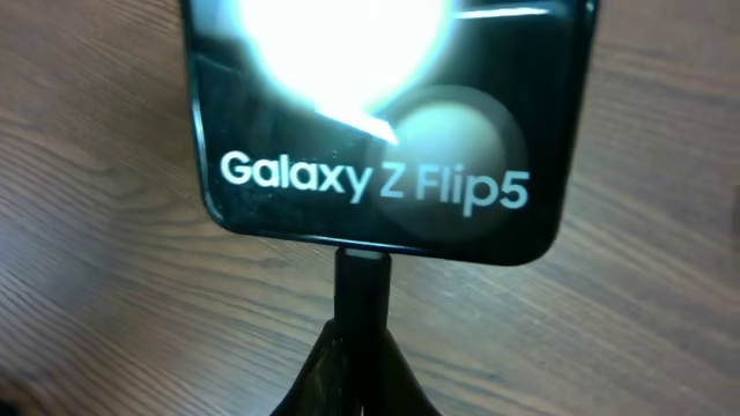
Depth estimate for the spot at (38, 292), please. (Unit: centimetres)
It's 31.2 cm away.

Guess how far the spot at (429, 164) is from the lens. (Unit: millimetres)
Depth: 66 mm.

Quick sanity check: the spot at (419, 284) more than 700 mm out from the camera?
no

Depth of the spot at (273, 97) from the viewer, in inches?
Approximately 2.7 in.

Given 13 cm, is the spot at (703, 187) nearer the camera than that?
no

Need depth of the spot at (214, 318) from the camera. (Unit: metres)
Looks like 0.294 m.

